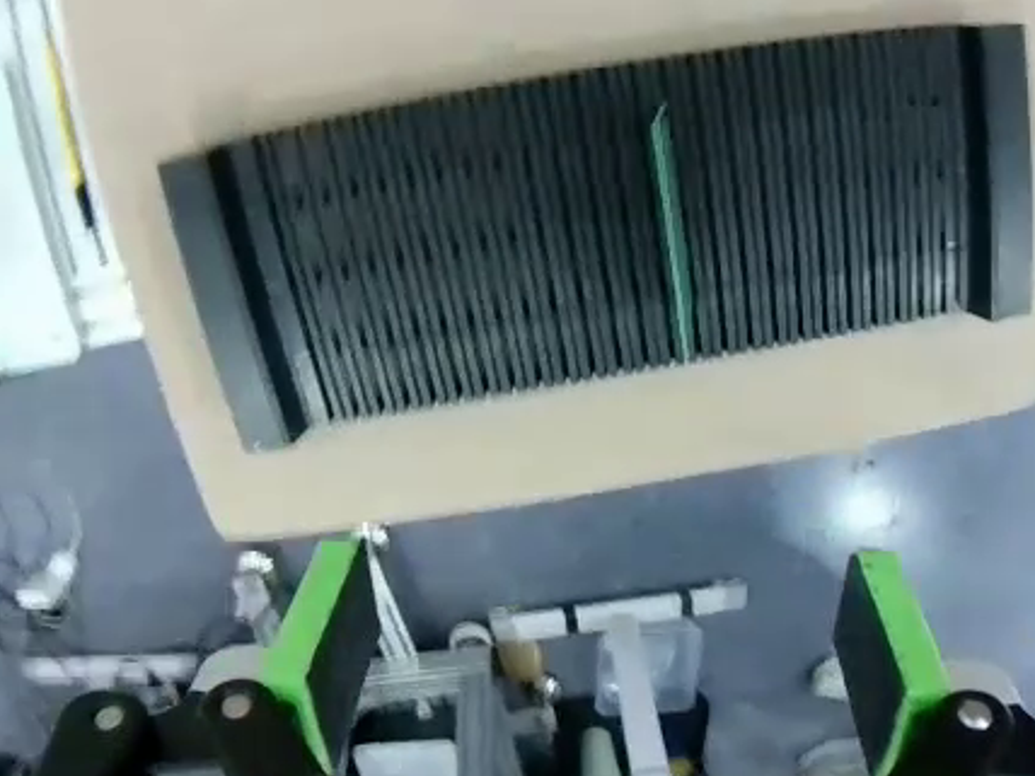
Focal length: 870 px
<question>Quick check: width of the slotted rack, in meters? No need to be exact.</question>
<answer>0.18 m</answer>
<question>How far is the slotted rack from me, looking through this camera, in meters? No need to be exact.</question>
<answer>0.47 m</answer>
